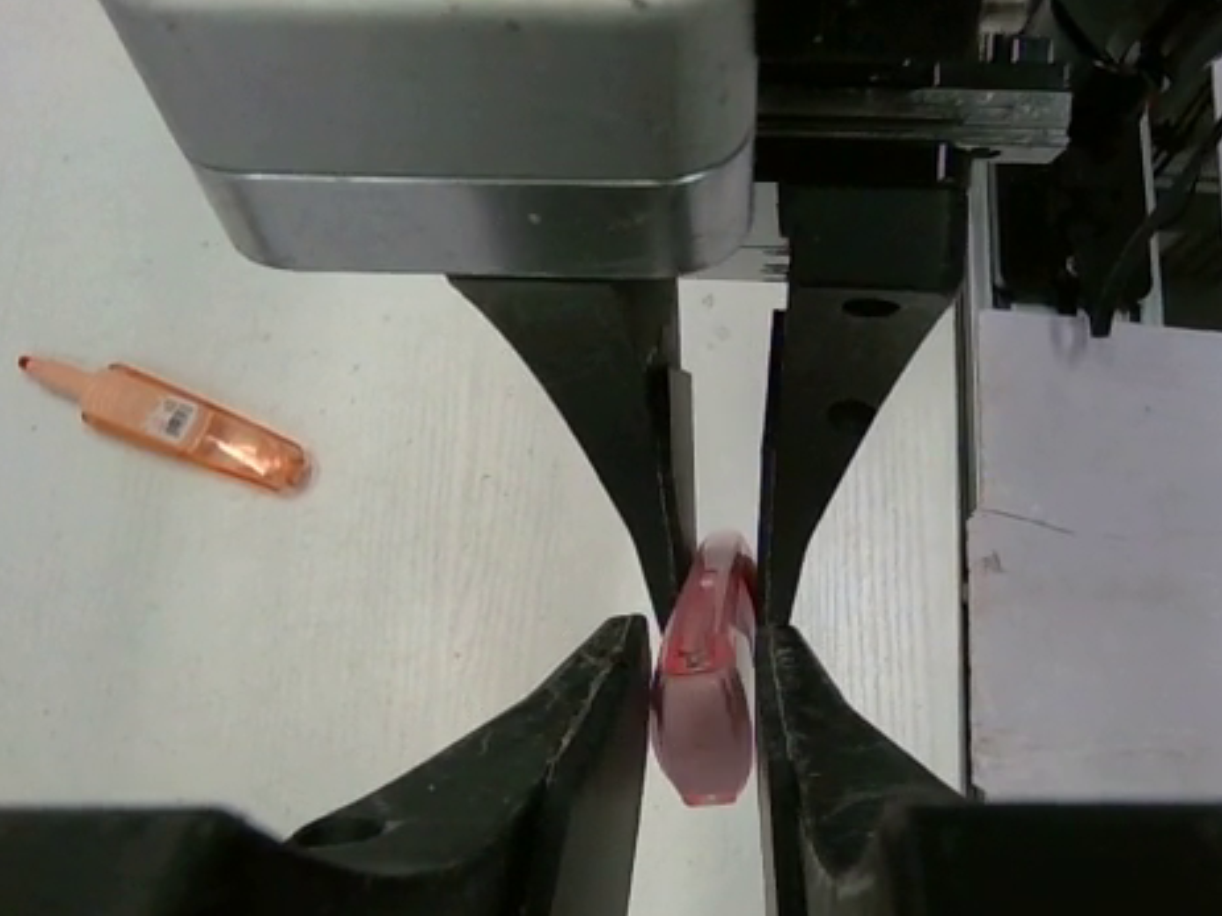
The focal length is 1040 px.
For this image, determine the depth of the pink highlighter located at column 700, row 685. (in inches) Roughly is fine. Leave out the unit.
6
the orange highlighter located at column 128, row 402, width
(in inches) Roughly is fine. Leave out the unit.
1
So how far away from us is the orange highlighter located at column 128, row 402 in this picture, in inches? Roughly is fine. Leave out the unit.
15
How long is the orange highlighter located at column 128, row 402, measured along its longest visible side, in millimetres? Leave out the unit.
120
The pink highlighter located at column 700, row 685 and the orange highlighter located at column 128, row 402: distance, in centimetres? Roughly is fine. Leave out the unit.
34
